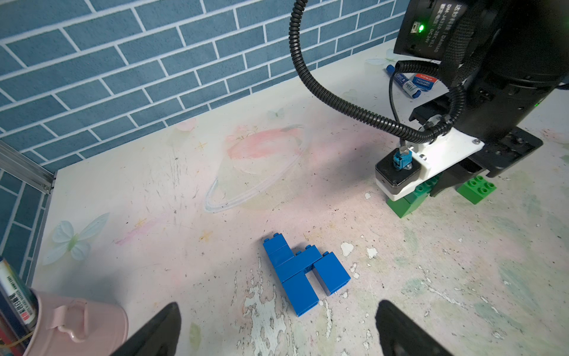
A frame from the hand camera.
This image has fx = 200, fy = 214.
Q1. Distance of the green lego brick near x=477, y=188 from the gripper fingertips? No need to be exact. Write numbers in words.
A1. three hundred seventy-eight millimetres

